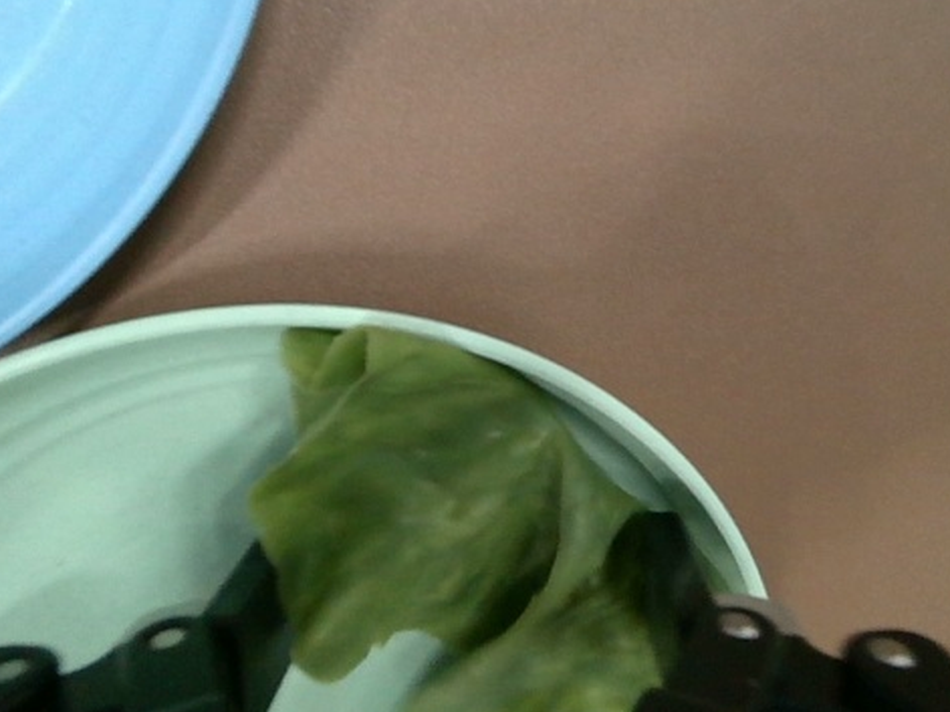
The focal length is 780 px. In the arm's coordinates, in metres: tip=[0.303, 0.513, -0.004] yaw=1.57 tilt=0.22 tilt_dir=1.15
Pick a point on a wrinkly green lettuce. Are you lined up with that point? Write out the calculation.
Wrinkly green lettuce: pixel (436, 505)
Going straight down, the gripper lands at: (477, 539)
Error right in the picture ≈ -0.010 m
Error up in the picture ≈ 0.025 m
Picture right, in the arm's axes = (cos(yaw), sin(yaw)) = (cos(1.57), sin(1.57)) = (0.001, 1.000)
Picture up, in the arm's axes = (-sin(yaw), cos(yaw)) = (-1.000, 0.001)
Move = error right × picture right + error up × picture up = -0.010 × (0.001, 1.000) + 0.025 × (-1.000, 0.001) = (-0.025, -0.010) m
New position = tip + move = (0.303, 0.513) + (-0.025, -0.010) = (0.278, 0.503) m
Length of the move = √((-0.025)² + (-0.010)²) = 0.027 m
Lined up (within 0.02 m)? 0.027 ≥ 0.02, so no
